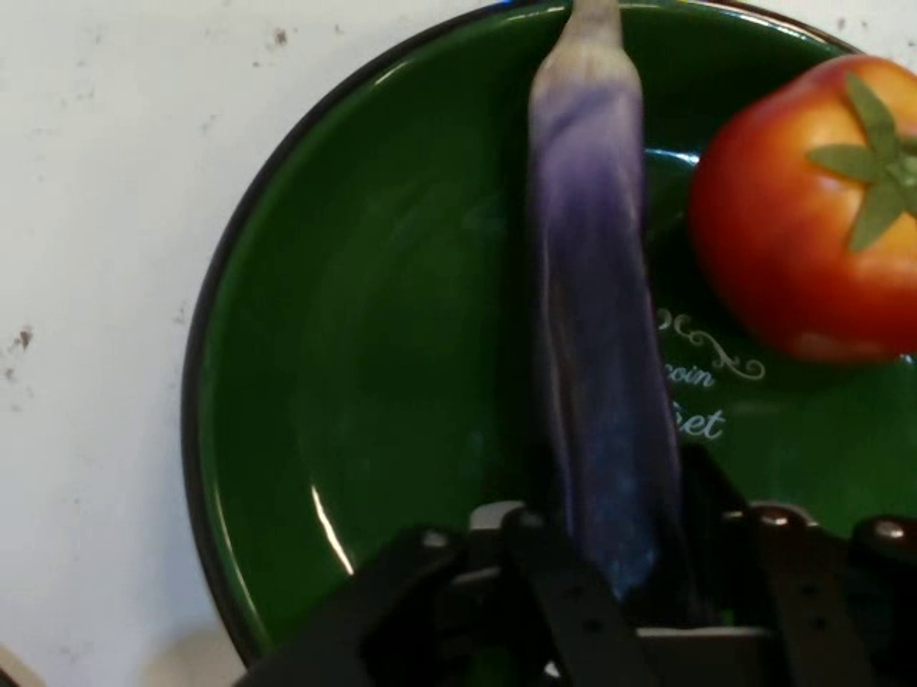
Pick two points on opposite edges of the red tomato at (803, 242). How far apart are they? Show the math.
Actual size ≈ 6.9 cm
Opposite edges: (803, 75), (803, 358)
Size in the image = 358 − 75 = 283 px
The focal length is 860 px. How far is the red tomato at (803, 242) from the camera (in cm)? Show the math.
Distance from the camera = focal length × actual size / size in the image = 860 × 6.9 / 283 = 21.0 cm
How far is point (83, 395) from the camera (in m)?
0.228
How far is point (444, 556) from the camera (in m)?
0.130
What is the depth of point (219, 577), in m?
0.189
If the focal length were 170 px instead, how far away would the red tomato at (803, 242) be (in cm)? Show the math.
Distance from the camera = focal length × actual size / size in the image = 170 × 6.9 / 283 = 4.1 cm
